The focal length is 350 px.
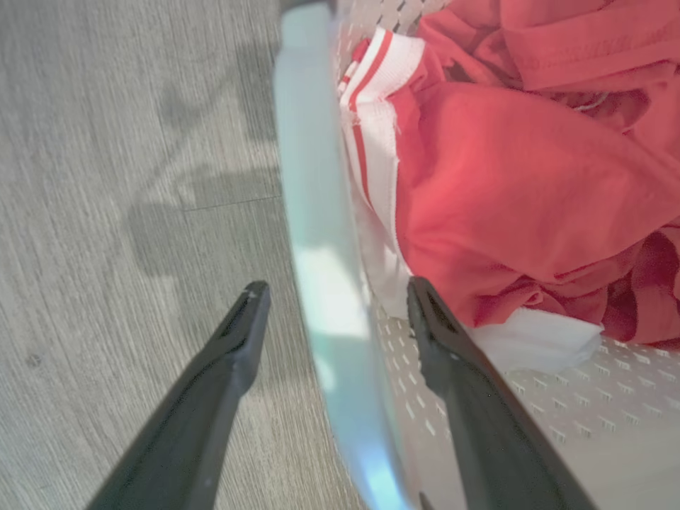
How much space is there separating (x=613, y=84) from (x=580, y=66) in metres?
0.02

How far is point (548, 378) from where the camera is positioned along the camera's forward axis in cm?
17.7

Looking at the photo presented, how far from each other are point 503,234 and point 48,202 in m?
0.26

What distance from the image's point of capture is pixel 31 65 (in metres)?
0.19

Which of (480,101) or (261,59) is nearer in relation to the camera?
(480,101)

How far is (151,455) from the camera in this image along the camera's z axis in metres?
0.06

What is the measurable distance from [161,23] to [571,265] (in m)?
0.26

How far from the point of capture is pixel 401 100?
0.16 m

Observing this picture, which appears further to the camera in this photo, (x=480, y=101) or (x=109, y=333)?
(x=109, y=333)

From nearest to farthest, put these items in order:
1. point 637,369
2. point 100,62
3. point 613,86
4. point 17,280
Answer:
point 613,86 → point 637,369 → point 100,62 → point 17,280

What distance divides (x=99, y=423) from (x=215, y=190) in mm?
188

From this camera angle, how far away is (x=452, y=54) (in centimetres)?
15.7

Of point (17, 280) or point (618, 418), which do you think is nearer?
point (618, 418)

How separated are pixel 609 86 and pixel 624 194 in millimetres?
49

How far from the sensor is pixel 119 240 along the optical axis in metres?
0.21

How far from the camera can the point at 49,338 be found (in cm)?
22.6

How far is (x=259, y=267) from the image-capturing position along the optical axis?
0.758 feet

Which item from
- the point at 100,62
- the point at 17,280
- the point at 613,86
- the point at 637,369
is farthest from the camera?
the point at 17,280

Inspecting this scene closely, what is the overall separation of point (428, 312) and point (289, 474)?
10.08 inches

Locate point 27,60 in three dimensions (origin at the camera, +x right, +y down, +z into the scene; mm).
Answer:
(-177, -110, 187)

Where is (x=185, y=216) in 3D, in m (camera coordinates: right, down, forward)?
(-0.096, -0.024, 0.216)

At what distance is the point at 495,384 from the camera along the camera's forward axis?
6.5cm

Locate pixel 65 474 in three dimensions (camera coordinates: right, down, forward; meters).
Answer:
(-0.205, 0.165, 0.256)
